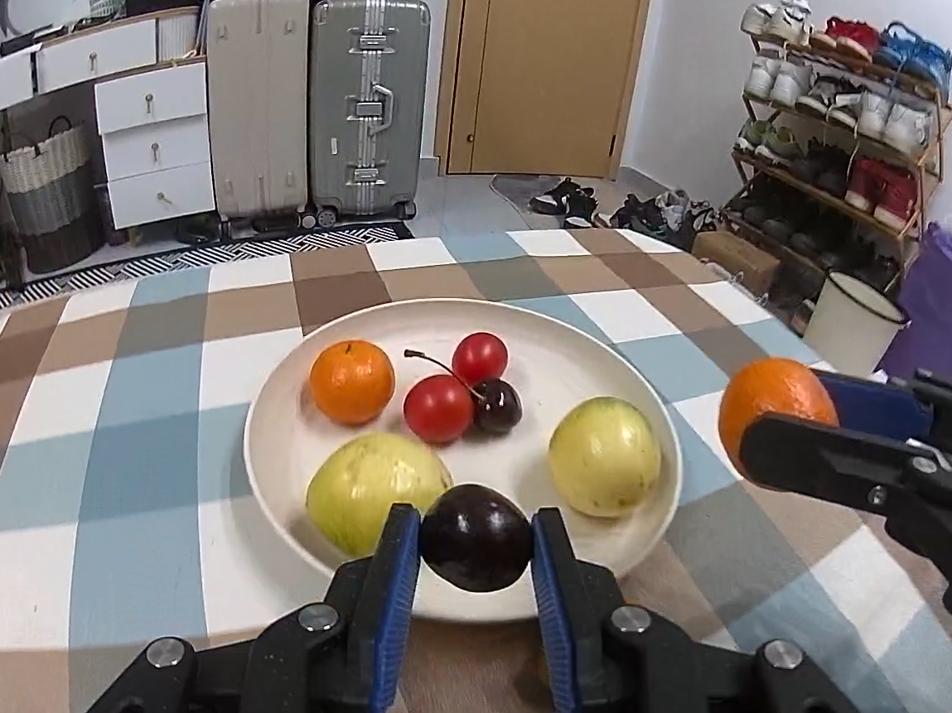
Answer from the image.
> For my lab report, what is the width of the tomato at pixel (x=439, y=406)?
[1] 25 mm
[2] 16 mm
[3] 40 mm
[3] 40 mm
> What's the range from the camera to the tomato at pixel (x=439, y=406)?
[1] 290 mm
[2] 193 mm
[1] 290 mm
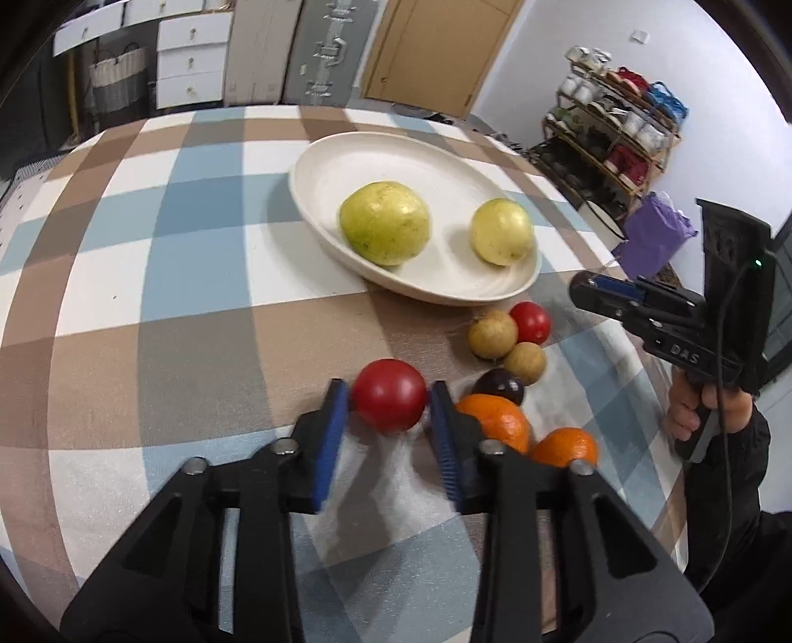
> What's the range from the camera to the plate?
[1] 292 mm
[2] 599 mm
[1] 292 mm
